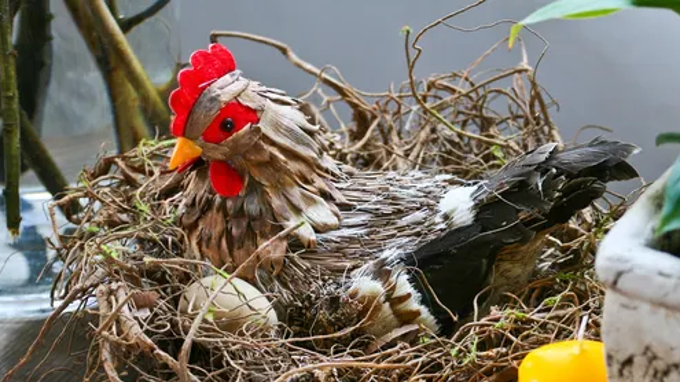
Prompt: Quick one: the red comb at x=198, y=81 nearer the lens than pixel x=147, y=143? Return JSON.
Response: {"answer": true}

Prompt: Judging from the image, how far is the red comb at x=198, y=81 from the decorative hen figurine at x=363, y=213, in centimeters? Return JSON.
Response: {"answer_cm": 12.3}

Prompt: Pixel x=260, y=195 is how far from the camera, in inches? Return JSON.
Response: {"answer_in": 33.6}

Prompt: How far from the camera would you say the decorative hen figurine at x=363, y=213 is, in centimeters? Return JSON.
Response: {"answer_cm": 87.2}

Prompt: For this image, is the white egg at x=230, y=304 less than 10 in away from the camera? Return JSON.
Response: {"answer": false}

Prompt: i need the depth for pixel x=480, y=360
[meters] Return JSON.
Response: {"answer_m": 0.773}

